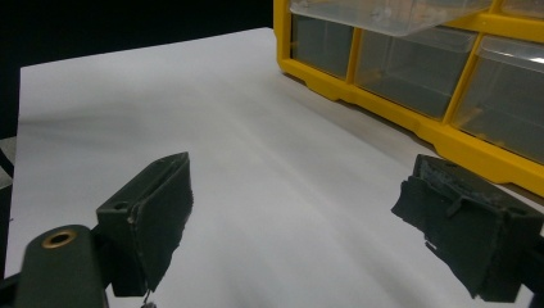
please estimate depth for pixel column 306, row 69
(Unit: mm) Around 382 millimetres.
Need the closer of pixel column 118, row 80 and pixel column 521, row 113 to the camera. Pixel column 521, row 113.
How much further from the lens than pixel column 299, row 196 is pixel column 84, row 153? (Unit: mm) Around 55 millimetres.
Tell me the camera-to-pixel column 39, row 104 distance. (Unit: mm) Around 364 millimetres.
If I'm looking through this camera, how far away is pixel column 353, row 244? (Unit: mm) Around 187 millimetres.
